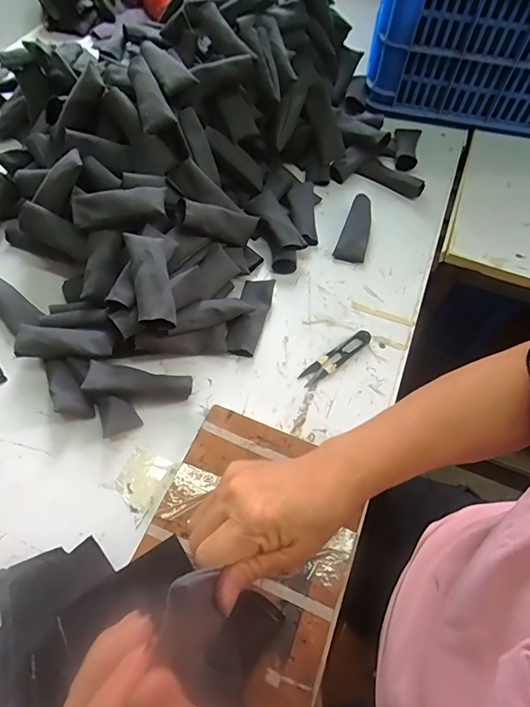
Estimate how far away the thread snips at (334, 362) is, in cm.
50.3
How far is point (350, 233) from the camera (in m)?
0.582
